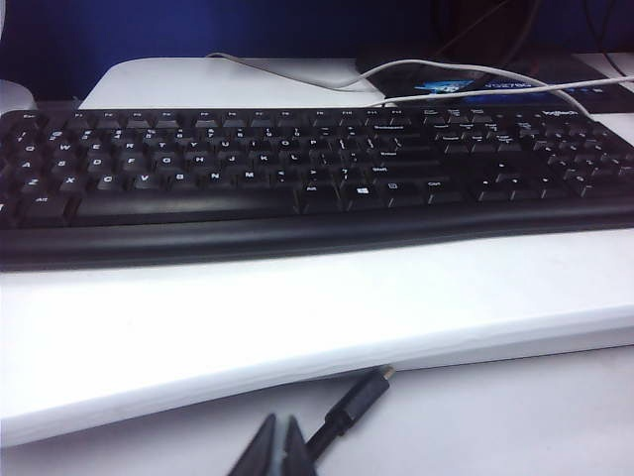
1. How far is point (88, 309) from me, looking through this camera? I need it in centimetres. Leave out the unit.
20.8
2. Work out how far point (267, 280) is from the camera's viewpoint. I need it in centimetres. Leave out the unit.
22.6
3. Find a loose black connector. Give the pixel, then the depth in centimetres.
(355, 402), 20.8 centimeters
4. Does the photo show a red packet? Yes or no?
No.
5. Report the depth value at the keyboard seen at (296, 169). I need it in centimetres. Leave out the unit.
26.8
